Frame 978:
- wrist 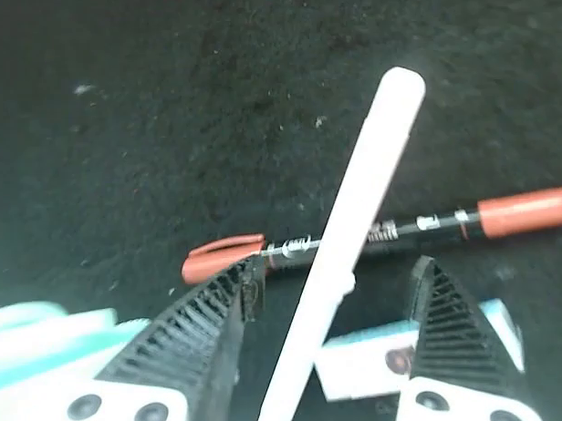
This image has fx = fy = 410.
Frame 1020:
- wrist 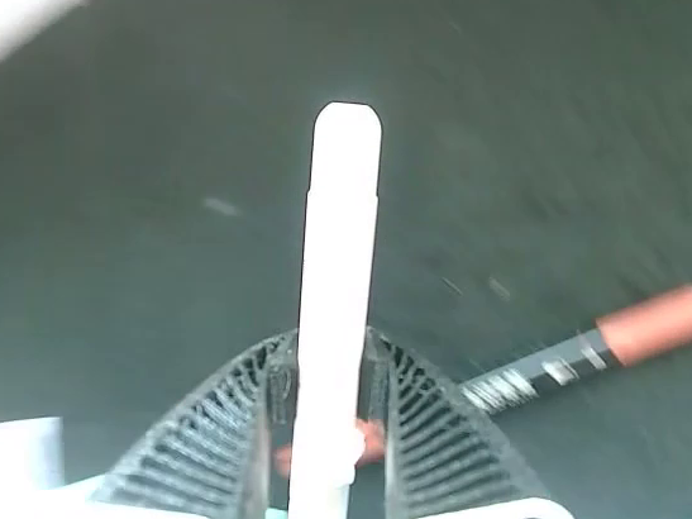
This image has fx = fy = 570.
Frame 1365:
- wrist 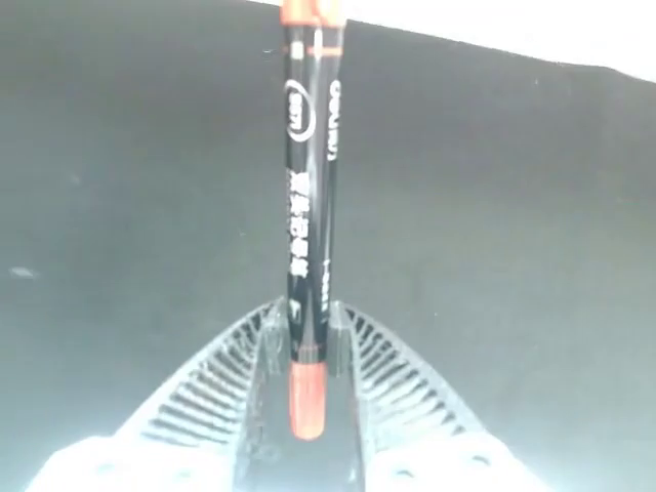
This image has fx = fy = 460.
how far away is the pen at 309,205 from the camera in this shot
11.1 centimetres

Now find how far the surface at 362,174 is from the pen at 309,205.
19.5 centimetres

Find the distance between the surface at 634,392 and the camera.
26.7 centimetres

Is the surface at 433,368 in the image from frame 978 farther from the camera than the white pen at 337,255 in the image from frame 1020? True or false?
false

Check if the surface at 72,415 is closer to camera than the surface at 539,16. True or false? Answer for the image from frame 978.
true

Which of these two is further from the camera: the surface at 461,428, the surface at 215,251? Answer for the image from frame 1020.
the surface at 215,251

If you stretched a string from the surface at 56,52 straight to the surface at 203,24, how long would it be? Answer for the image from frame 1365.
10.1 centimetres

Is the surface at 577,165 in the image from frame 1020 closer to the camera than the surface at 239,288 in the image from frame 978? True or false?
false

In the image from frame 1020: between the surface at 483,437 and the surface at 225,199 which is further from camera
the surface at 225,199

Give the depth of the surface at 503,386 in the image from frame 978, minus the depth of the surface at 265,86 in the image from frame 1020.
-25.4 centimetres

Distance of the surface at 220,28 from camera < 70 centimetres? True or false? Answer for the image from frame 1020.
true

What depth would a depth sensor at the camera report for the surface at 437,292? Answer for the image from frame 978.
11.2 centimetres

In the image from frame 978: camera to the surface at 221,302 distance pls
10.8 centimetres

